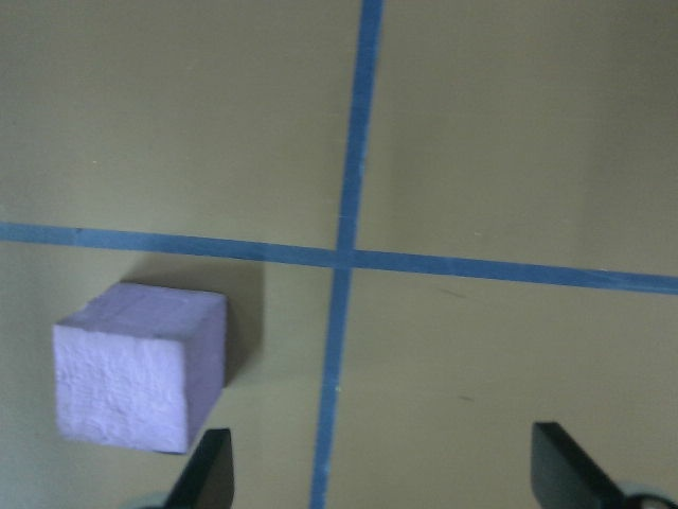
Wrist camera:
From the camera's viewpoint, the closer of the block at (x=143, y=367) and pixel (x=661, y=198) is the block at (x=143, y=367).
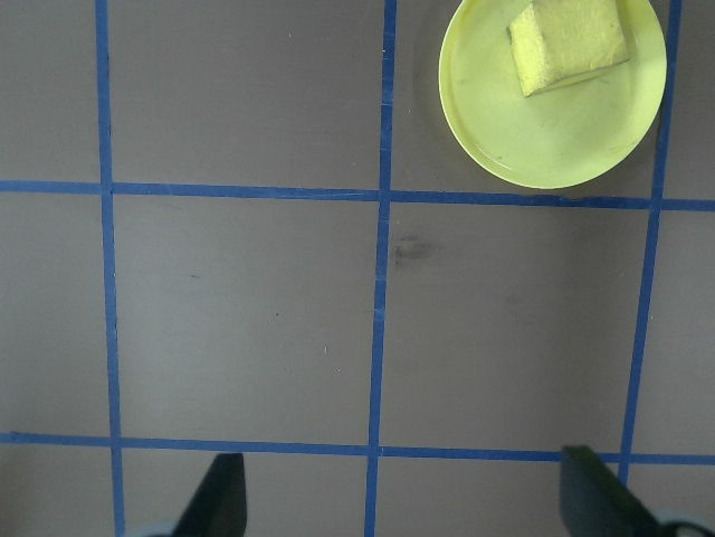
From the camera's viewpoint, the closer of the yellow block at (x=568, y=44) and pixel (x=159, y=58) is the yellow block at (x=568, y=44).
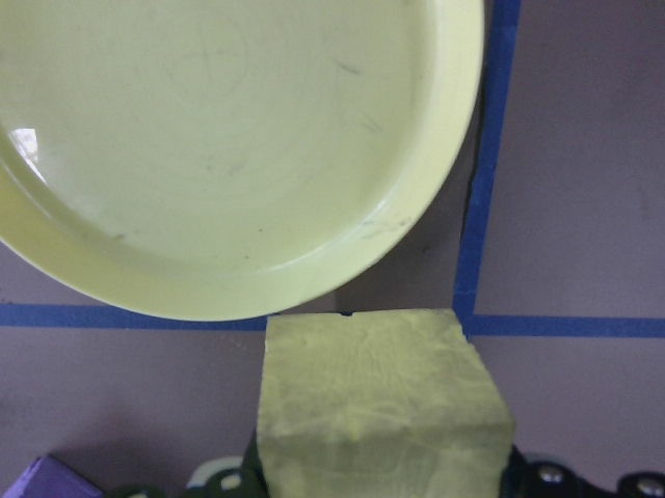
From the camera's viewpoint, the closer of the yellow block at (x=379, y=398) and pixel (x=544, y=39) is the yellow block at (x=379, y=398).
